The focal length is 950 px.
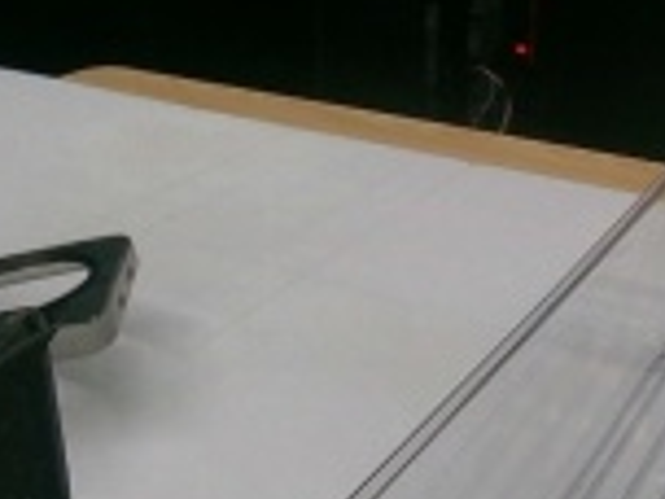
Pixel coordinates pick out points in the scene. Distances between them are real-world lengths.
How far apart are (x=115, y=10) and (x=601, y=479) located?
1.58 meters

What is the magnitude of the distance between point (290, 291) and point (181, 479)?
120 mm

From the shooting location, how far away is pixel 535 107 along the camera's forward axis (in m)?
2.20

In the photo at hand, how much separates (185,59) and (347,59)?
0.919 ft

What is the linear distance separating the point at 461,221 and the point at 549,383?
0.22 m

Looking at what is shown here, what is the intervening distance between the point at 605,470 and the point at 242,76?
1.50m

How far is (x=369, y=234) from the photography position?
44.0cm

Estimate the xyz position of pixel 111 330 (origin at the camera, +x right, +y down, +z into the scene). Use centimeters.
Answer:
(-6.7, 2.6, 30.4)

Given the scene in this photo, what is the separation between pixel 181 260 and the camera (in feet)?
1.41

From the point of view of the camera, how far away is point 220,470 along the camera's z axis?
0.962 feet

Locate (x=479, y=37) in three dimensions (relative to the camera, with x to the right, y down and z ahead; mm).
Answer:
(332, -471, 2129)

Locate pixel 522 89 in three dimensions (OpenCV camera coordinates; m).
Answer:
(0.444, -0.367, 2.190)

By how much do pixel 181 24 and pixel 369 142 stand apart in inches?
47.56

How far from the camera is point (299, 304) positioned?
1.259 ft

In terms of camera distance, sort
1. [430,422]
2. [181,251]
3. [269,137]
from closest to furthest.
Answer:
[430,422]
[181,251]
[269,137]

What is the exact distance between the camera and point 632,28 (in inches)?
71.60

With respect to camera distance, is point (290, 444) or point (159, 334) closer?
point (290, 444)

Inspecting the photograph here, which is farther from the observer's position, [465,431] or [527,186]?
[527,186]

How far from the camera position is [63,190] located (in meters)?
0.51

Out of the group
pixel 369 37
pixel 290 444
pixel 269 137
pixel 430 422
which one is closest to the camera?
pixel 430 422

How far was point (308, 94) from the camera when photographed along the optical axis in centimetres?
165.1

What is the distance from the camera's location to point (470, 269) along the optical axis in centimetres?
40.4

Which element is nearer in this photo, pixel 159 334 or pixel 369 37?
pixel 159 334
